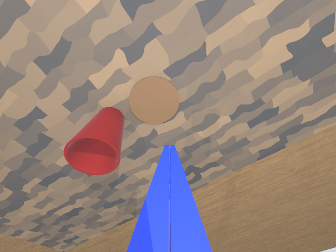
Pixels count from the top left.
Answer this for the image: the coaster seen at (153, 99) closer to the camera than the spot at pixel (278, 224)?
yes
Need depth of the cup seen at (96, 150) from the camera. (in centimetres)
25.7 centimetres
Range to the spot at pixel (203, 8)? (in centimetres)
21.6 centimetres
